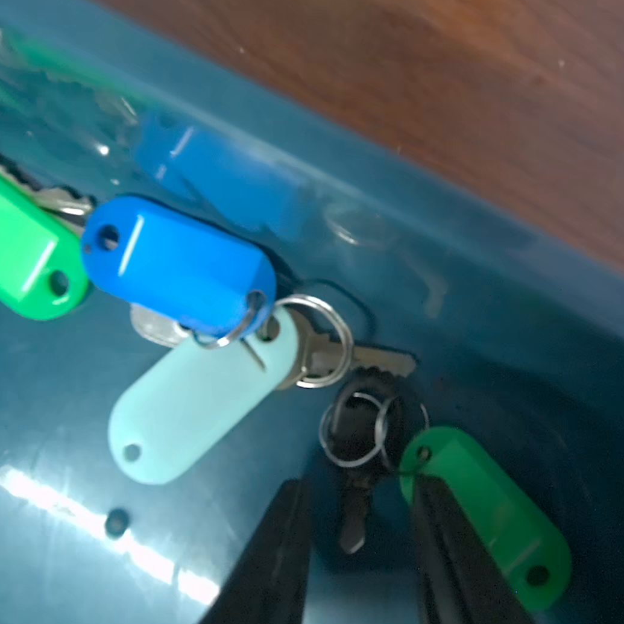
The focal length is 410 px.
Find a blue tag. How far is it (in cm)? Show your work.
Position in the image: (160, 259)
Endpoints: (85, 227), (271, 308)
Span in pixels = √((271 - 85)² + (308 - 227)²) = 203 px
True span ≈ 4.6 cm
Depth = focal length · true span / span in pixels = 410 · 4.6 / 203 = 9.3 cm
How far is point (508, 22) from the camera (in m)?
0.121
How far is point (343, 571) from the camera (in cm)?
10.1
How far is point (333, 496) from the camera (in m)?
0.103
